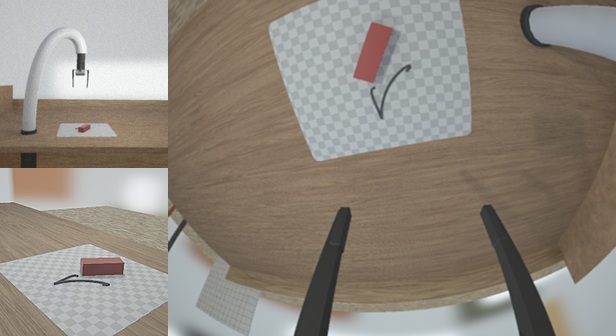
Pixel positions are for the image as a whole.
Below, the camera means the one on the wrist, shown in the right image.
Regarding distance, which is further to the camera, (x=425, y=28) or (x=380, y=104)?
(x=380, y=104)

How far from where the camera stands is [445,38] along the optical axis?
0.270m

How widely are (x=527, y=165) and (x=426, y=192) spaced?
11.14 inches

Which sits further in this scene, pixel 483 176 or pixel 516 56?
pixel 483 176

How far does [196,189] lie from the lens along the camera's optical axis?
468 mm

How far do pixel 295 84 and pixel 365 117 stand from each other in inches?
5.98

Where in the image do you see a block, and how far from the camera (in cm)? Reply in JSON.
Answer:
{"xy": [372, 52], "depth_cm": 26.1}

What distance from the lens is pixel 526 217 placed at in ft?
1.786

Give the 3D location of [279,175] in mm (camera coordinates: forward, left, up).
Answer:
(430, 282, -19)

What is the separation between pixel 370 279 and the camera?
2.500ft

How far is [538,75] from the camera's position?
11.47 inches

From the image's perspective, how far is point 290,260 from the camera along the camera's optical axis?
0.688 m

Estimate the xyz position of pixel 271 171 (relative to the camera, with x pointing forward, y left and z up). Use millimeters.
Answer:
(424, 303, -10)

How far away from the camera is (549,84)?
0.978 feet

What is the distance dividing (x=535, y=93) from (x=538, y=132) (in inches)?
3.99

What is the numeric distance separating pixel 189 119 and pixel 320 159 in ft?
1.449

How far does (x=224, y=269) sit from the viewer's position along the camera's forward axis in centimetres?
115.0
